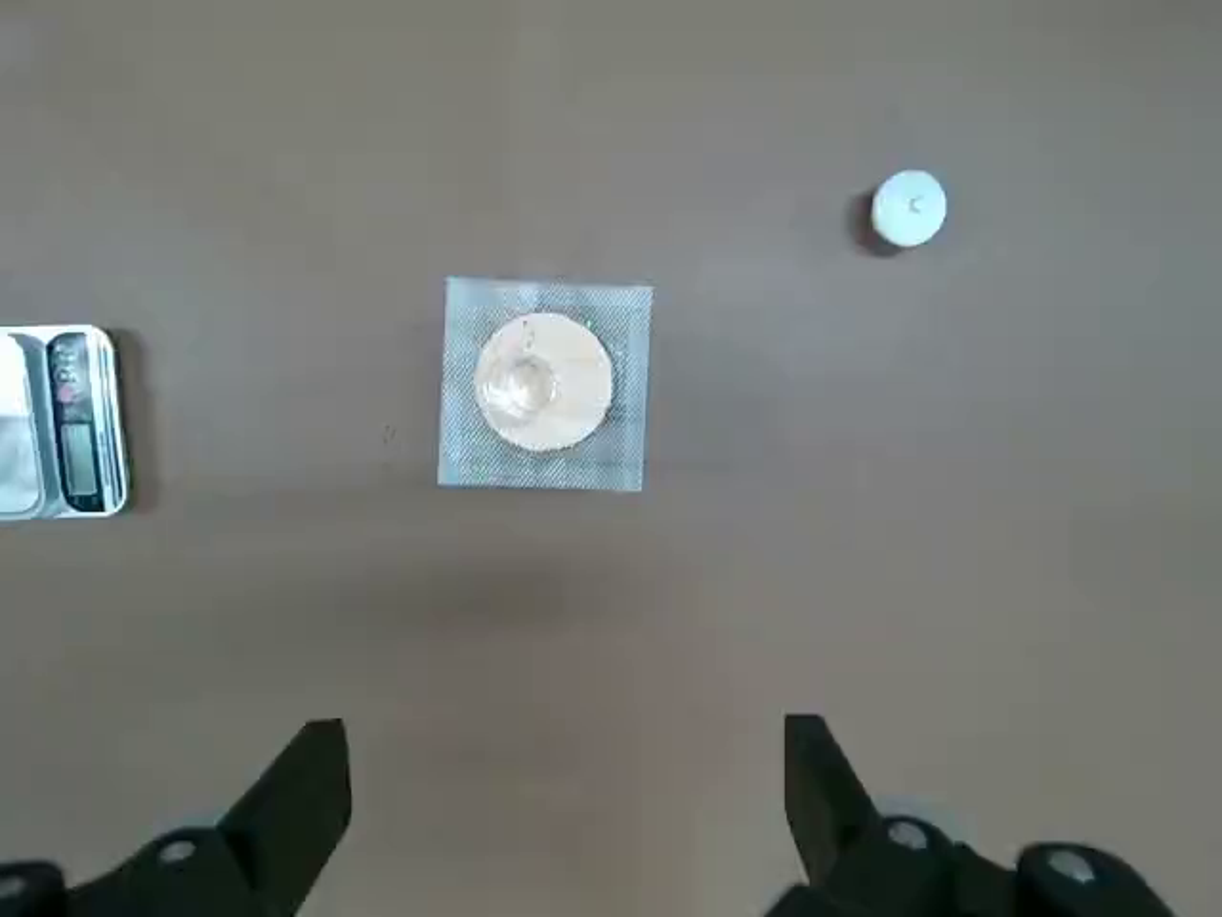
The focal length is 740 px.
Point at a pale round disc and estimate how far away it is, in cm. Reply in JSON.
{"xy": [545, 383], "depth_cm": 44.4}
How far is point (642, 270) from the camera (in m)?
0.560
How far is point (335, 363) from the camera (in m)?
0.576
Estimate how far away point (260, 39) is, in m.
0.551
